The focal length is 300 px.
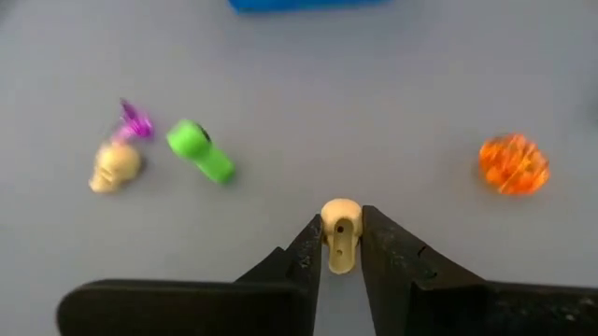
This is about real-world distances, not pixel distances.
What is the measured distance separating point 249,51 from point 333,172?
8.1 centimetres

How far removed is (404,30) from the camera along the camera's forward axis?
148 mm

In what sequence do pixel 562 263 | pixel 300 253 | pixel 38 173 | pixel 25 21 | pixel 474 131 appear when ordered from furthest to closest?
pixel 25 21, pixel 38 173, pixel 474 131, pixel 562 263, pixel 300 253

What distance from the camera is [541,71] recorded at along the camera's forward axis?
129 mm

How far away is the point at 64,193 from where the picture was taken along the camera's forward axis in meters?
0.139

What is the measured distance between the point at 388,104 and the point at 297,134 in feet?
0.139

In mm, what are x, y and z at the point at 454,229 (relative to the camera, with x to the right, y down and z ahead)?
(56, 21, 110)

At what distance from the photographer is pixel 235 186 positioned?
0.129 meters

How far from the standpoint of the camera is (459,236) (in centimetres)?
10.9

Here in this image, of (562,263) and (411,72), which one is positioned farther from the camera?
(411,72)

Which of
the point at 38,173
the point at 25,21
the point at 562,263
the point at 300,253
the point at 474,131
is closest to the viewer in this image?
the point at 300,253

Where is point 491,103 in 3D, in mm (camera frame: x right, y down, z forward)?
(80, -29, 127)

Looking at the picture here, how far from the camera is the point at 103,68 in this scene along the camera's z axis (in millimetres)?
166

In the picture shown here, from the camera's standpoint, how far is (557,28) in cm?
13.6

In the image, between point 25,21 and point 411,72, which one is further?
point 25,21

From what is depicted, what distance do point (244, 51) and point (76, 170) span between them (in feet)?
0.329

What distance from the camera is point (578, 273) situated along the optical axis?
9.9cm

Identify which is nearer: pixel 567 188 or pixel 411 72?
pixel 567 188

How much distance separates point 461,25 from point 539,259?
0.357 ft

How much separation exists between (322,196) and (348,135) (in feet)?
0.096

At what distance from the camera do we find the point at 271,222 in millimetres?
120

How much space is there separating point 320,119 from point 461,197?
6.5 centimetres

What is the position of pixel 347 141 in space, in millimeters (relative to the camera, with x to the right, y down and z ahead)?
(19, -13, 129)
